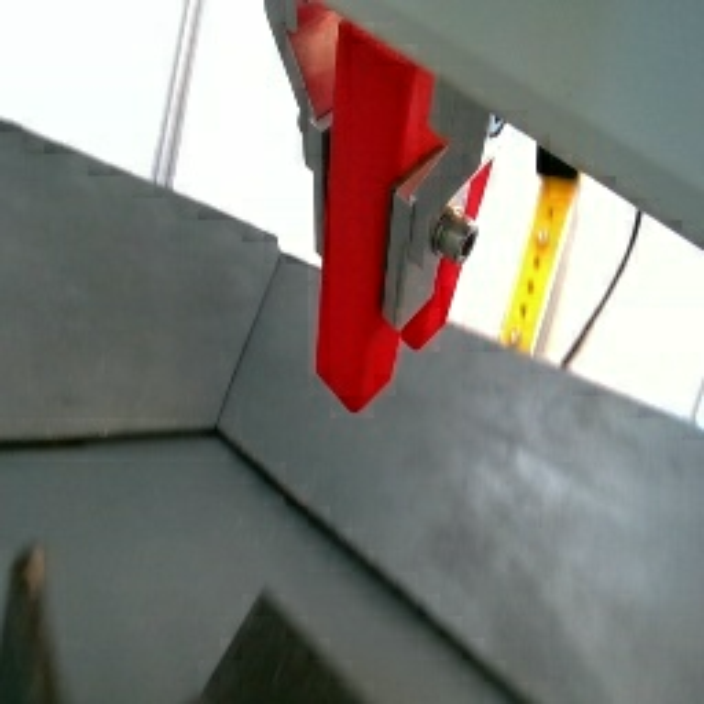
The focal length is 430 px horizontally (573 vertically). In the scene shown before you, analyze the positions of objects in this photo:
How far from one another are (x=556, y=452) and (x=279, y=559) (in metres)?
0.213

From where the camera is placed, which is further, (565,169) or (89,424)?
(565,169)

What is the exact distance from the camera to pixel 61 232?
0.355 meters

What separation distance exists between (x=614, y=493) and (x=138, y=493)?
0.333 m

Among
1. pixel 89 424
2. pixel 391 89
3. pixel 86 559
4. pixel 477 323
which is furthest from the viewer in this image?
pixel 477 323

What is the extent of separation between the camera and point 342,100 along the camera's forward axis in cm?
10.1

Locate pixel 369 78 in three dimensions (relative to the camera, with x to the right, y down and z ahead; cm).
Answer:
(0.6, -4.6, 9.5)

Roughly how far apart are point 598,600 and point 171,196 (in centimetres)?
46.0

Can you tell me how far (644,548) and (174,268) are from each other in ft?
1.401

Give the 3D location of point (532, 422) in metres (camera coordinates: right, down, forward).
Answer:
(0.151, 0.040, 0.343)

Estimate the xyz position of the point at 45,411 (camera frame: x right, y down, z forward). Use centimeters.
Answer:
(-21.6, 3.0, 30.9)

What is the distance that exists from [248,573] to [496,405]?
21.9cm

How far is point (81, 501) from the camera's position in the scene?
274 millimetres

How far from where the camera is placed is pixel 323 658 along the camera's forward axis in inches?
6.96

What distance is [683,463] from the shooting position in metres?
0.298

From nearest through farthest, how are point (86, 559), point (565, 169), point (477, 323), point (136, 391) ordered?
point (86, 559) → point (136, 391) → point (565, 169) → point (477, 323)

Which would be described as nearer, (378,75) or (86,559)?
(378,75)

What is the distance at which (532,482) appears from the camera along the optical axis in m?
0.314

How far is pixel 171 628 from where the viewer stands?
21.6 centimetres

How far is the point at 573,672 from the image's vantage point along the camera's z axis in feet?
0.803

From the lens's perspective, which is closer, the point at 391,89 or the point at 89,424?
the point at 391,89

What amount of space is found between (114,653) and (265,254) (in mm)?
408

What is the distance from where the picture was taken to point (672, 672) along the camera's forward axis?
23.5 centimetres
